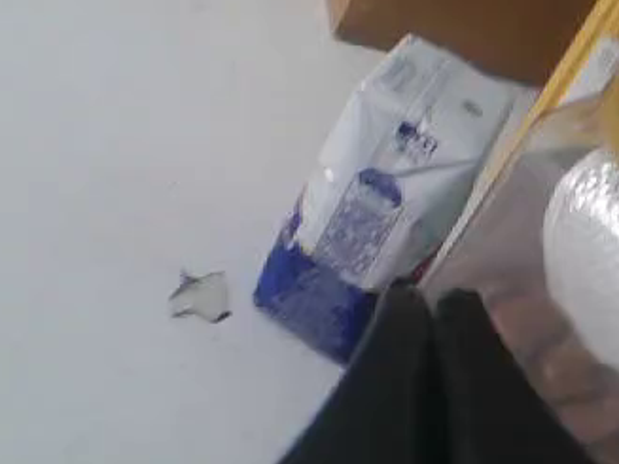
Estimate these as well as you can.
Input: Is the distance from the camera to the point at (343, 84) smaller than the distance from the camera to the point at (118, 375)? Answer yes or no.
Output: no
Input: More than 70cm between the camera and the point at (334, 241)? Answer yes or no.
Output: no
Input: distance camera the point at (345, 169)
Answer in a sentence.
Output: Seen from the camera, the point at (345, 169) lies at a depth of 28.0cm.
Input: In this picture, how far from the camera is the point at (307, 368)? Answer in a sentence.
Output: The z-distance from the camera to the point at (307, 368) is 31.8cm.
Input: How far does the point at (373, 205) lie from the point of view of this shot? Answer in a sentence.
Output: Measured from the camera, the point at (373, 205) is 28.2cm away.
